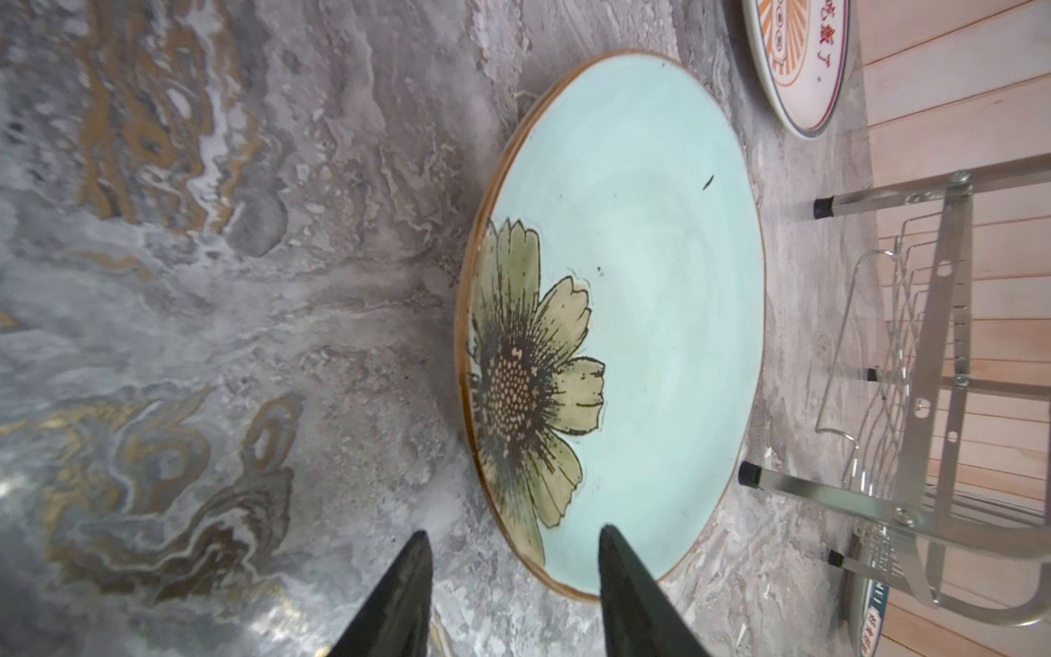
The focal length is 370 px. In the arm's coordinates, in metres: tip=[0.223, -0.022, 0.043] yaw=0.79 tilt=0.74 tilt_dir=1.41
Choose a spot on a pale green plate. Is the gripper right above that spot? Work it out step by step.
Pale green plate: pixel (611, 306)
Spot straight below the gripper: (447, 498)
Gap right in the picture ≈ 0.072 m
Gap up in the picture ≈ 0.059 m
Picture right, in the arm's axes = (cos(yaw), sin(yaw)) = (cos(0.79), sin(0.79)) = (0.704, 0.710)
Picture up, in the arm's axes = (-sin(yaw), cos(yaw)) = (-0.710, 0.704)
Move = gap right * picture right + gap up * picture up = 0.072 * (0.704, 0.710) + 0.059 * (-0.710, 0.704) = (0.009, 0.093) m
New position = tip + move = (0.223, -0.022) + (0.009, 0.093) = (0.232, 0.071) m
Length of the move = sqrt(0.009^2 + 0.093^2) = 0.093 m
Lined up (within 0.02 m)? 0.093 >= 0.02, so no
